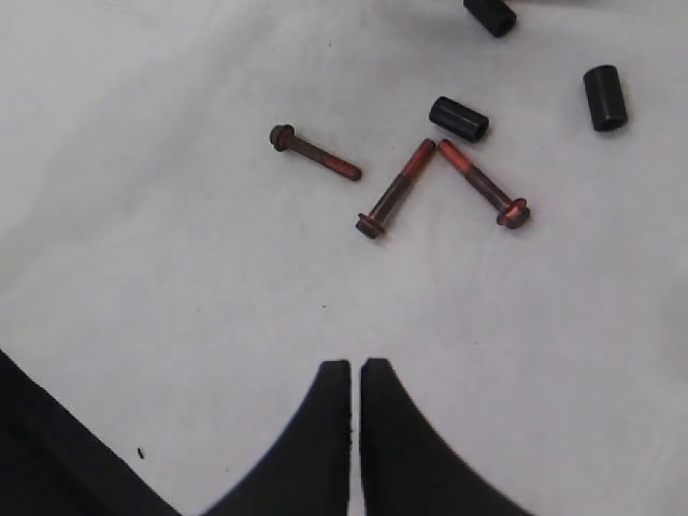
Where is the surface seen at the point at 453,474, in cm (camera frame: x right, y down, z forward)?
(1.5, 3.4, 7.7)

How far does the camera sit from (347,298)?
337 millimetres

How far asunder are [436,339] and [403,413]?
8.80 inches

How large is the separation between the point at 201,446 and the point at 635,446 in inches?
10.13

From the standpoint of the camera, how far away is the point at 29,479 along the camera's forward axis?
395mm

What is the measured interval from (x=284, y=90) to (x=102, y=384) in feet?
0.838

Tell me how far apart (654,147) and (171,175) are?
330 millimetres

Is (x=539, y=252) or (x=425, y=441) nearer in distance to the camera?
(x=425, y=441)

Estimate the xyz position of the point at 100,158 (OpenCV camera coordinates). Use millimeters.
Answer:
(-210, -65, 449)

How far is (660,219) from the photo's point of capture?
0.282 meters

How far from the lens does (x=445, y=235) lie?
323mm

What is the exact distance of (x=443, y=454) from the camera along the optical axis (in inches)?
3.25

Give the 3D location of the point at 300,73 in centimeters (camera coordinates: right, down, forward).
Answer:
(-3.6, -12.0, 39.1)

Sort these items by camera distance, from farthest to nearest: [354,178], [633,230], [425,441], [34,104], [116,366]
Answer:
1. [34,104]
2. [116,366]
3. [354,178]
4. [633,230]
5. [425,441]

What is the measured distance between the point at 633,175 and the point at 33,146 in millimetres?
484

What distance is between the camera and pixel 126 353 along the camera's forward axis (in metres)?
0.392

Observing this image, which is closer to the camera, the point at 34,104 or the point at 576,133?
the point at 576,133

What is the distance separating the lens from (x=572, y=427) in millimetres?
275

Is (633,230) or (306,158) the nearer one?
(633,230)

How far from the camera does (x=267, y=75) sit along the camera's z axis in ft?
1.320

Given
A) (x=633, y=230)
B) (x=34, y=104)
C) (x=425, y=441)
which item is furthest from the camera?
(x=34, y=104)

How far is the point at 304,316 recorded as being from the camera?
0.345 meters

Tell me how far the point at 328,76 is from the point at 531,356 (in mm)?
233
